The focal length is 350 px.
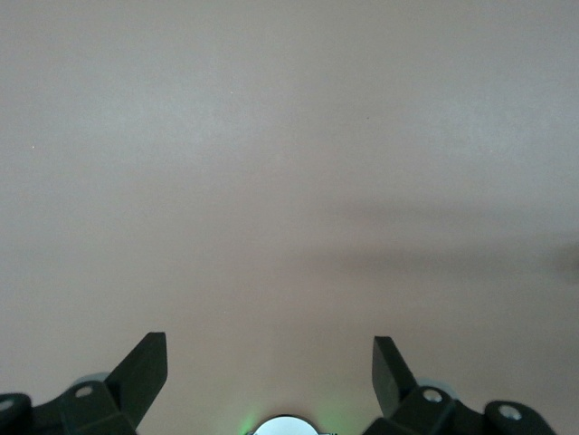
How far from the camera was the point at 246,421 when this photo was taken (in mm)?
732

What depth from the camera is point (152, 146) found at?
627 millimetres

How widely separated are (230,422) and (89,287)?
15.70 inches

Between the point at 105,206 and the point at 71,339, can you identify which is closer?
the point at 105,206

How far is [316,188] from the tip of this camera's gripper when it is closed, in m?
0.50

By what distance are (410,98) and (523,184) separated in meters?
0.27

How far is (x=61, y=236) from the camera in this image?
25.75 inches

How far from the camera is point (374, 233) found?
0.66m

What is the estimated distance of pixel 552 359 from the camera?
0.72 metres

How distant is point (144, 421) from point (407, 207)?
692 millimetres

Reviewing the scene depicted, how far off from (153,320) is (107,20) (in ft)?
1.79

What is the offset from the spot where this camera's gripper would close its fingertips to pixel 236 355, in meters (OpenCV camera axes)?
(-0.102, 0.207, 0.539)

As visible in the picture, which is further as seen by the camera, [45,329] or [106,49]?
[45,329]

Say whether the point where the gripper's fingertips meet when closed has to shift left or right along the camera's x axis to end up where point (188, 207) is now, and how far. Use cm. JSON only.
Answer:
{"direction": "left", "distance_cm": 18.1}

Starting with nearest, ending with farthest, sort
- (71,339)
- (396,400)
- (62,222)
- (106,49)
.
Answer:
1. (396,400)
2. (106,49)
3. (62,222)
4. (71,339)

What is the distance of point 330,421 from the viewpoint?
28.93 inches

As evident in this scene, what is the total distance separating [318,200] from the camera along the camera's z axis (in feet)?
2.13

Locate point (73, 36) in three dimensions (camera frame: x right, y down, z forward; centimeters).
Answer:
(-37.3, -31.4, 59.2)

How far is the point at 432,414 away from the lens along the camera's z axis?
9.6 cm

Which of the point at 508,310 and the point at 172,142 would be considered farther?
the point at 508,310

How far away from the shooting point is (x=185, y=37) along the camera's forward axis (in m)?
0.59

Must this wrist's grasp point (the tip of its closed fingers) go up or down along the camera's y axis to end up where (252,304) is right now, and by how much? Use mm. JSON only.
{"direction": "down", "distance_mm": 100}

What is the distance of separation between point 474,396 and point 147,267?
717 millimetres

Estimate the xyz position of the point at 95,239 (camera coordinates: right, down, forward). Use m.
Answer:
(-0.371, 0.034, 0.656)

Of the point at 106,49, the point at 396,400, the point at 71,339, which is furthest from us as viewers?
the point at 71,339

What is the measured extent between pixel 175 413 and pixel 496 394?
67.4cm

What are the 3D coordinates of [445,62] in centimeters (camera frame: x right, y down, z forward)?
(26.8, -27.8, 60.8)
